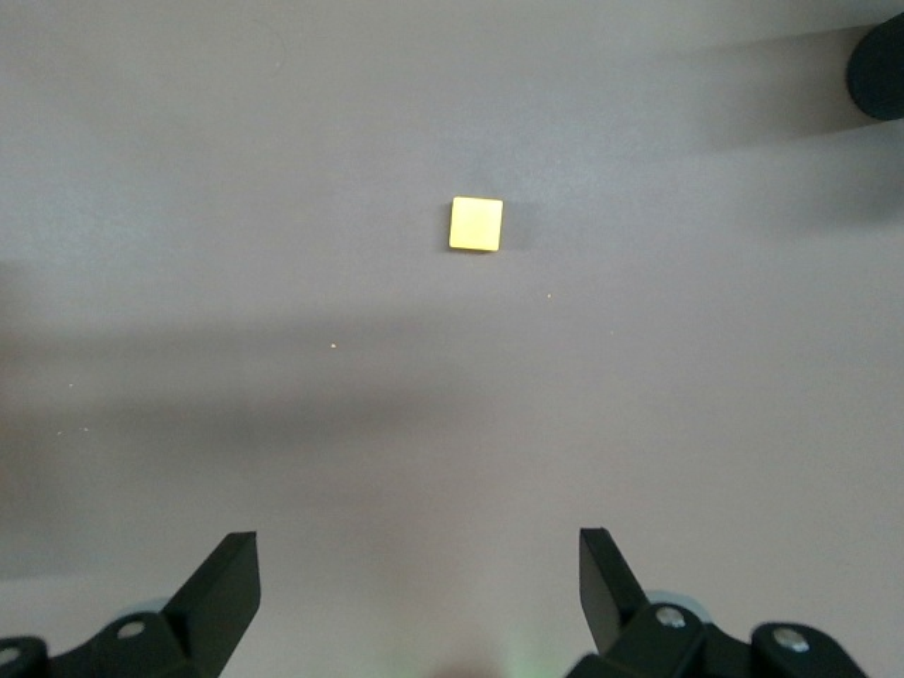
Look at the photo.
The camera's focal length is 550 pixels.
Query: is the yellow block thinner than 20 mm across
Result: No.
